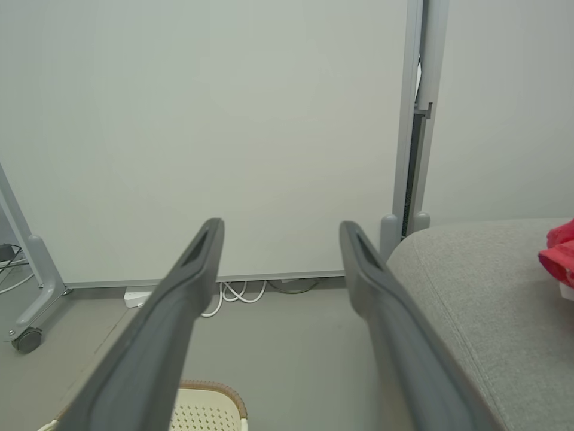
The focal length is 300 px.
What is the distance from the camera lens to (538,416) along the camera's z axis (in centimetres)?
20.0

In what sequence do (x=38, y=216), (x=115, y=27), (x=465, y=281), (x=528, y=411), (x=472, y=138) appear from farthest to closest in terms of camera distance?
(x=38, y=216) → (x=472, y=138) → (x=115, y=27) → (x=465, y=281) → (x=528, y=411)

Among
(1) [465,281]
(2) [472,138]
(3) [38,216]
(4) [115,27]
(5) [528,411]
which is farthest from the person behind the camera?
(3) [38,216]

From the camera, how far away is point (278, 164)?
2.207 feet

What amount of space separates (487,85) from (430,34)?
16.0cm

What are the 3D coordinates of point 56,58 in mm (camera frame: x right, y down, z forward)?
(-482, -328, 582)

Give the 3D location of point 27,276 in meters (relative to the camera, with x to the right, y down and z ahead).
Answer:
(-0.950, 0.223, 1.031)

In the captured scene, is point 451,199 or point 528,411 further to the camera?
point 451,199

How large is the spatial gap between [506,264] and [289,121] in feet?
1.531

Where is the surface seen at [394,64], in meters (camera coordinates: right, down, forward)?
(0.216, -0.302, 0.579)

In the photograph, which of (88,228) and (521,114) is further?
(88,228)

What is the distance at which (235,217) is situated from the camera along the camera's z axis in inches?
28.92

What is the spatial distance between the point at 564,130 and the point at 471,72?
26.3cm

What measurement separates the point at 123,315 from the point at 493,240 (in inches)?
35.08

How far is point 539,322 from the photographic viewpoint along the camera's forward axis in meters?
0.258

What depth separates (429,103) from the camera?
613mm

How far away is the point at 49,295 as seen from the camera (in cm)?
79.8

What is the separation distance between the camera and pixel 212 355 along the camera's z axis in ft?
2.230

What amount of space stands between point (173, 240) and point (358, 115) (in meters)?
0.554

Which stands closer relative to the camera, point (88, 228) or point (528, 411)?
point (528, 411)

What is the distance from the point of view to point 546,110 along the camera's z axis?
0.604 metres

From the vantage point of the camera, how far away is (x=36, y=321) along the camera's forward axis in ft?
2.449

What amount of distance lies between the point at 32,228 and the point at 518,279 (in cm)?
104.3
